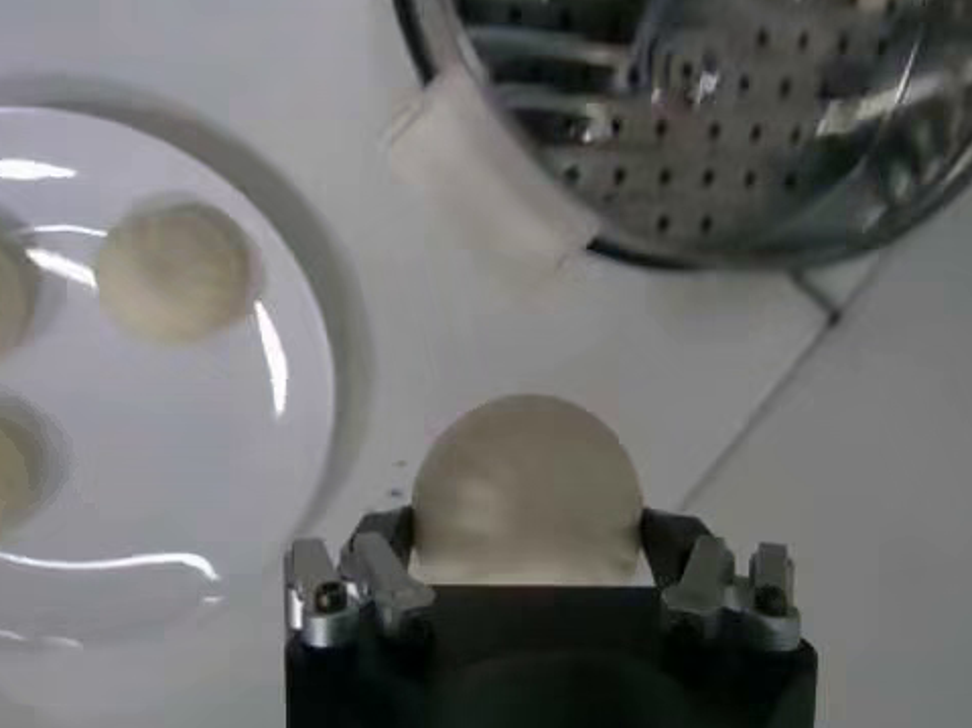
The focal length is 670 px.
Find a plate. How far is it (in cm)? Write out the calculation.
Location: (185, 428)
Opposite edges: (87, 116), (87, 643)
Size in the image = 643 - 116 = 527 px
Actual size ≈ 32.7 cm
Distance = focal length × actual size / size in the image = 670 × 32.7 / 527 = 41.6 cm
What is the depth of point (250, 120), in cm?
40.5
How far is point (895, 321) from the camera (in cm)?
54.7
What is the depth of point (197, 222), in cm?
37.7
